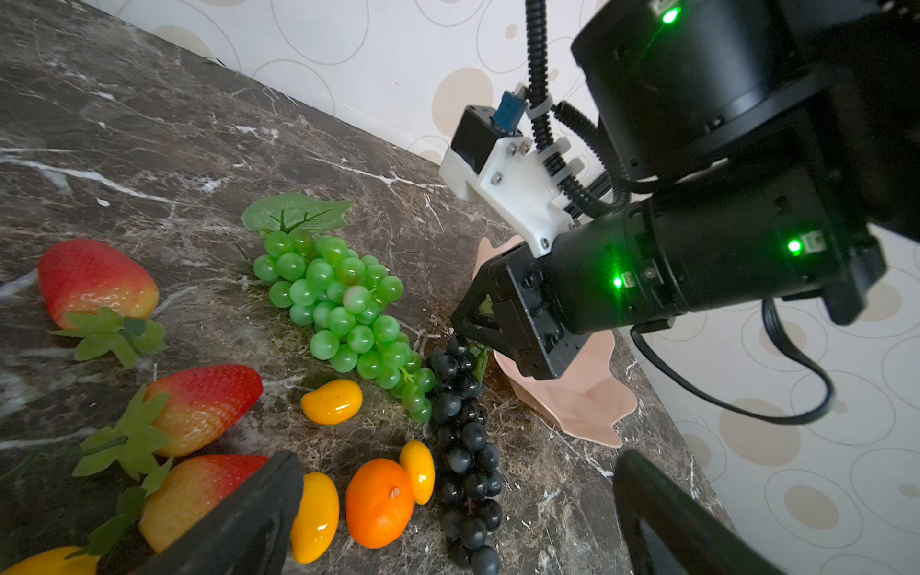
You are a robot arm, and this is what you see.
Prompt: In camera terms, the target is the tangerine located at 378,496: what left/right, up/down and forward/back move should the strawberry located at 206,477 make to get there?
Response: 71 mm to the right, 32 mm down, 40 mm forward

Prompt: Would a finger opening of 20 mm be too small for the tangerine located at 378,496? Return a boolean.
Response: true

